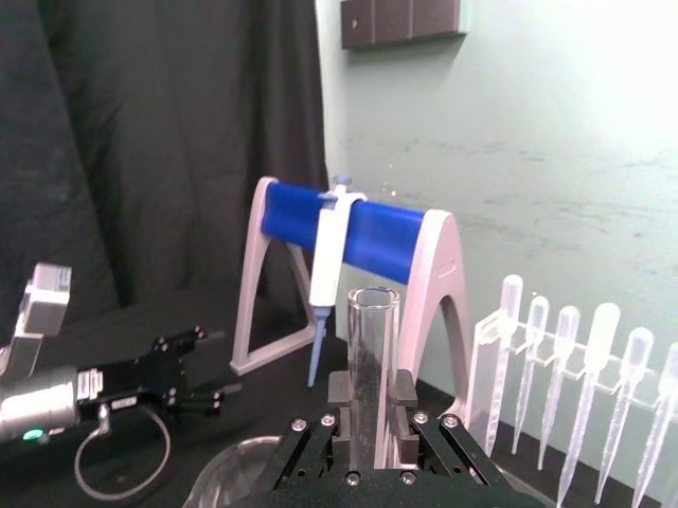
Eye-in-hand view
For this image, determine the depth of the point at (604,442). Roughly is fine. Approximately 0.72 meters.
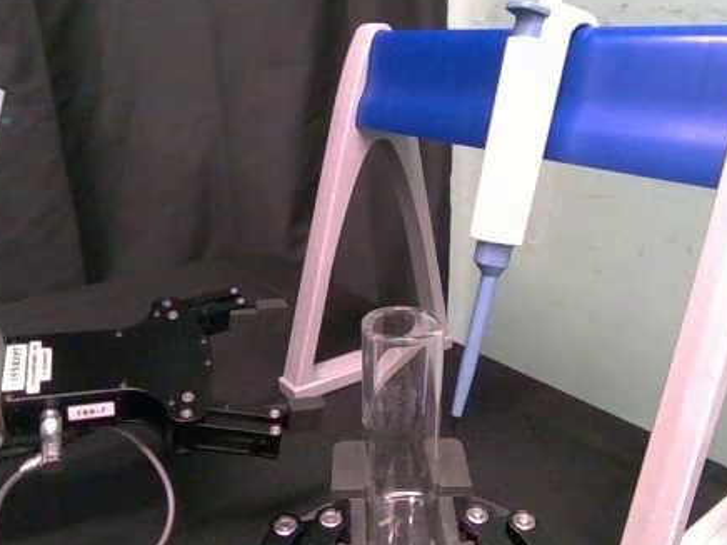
For this image, determine the depth of the point at (526,129). Roughly is fine. Approximately 0.32 meters.
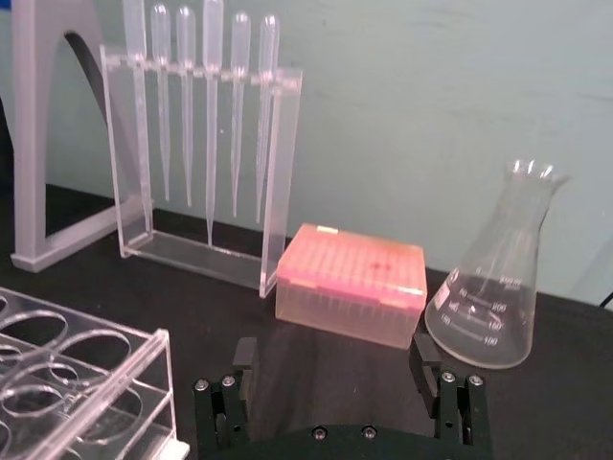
For this image, determine the depth of the point at (510,406). Roughly is fine. Approximately 0.27 meters.
